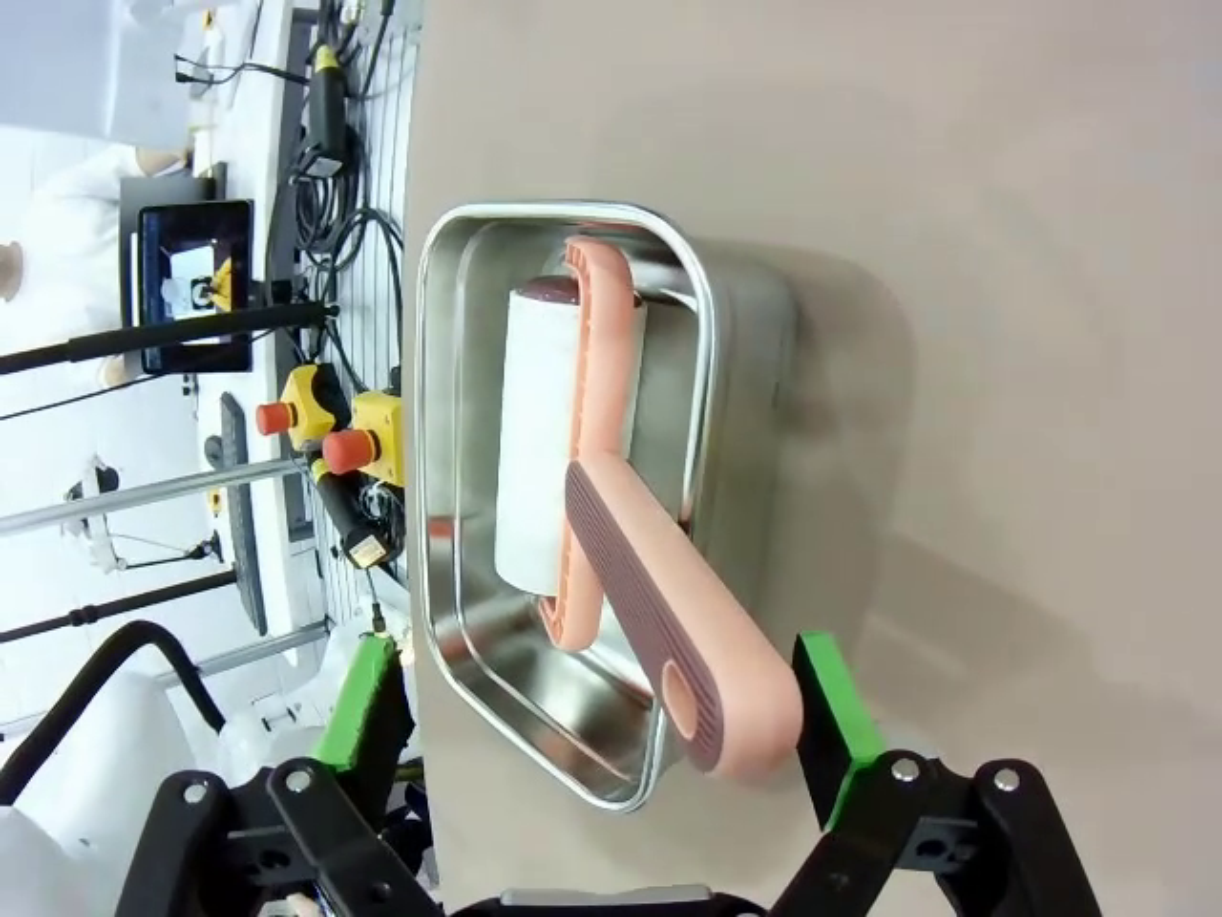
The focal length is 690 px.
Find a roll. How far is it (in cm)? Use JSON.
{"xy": [545, 316], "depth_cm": 20.3}
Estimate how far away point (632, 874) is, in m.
0.305
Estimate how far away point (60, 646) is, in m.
1.519
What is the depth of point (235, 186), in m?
0.873
